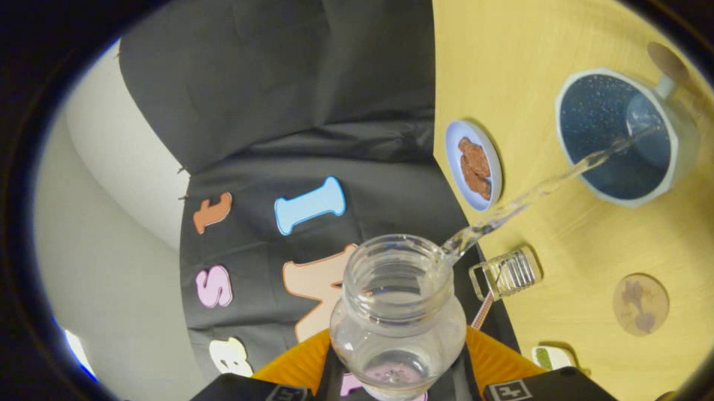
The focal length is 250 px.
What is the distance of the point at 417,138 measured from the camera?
3.427 ft

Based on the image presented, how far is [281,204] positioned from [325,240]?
0.300 m

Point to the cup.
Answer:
(619, 135)

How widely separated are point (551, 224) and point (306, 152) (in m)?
1.082

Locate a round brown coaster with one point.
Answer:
[640,303]

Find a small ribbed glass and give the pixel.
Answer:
(507,273)

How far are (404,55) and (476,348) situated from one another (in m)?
1.100

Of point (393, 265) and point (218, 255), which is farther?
point (218, 255)

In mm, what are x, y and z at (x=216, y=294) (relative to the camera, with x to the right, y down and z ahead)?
(-647, 437, 890)

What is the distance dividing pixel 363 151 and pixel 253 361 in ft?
3.594

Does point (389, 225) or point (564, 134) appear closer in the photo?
point (564, 134)

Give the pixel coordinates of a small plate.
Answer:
[473, 165]

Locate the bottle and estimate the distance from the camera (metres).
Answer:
(398, 318), 0.079 metres

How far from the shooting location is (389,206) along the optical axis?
85.9 cm

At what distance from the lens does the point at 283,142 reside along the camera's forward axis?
4.005ft

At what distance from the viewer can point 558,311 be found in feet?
0.799

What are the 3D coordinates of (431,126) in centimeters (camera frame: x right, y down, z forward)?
(31.8, -39.3, 103.2)

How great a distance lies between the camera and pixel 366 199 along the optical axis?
0.904 metres

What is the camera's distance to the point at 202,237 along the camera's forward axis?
1.109m

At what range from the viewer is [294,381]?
7.4 centimetres

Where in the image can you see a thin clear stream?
(537, 191)

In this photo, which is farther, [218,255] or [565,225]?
[218,255]

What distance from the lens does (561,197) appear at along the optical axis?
233 mm
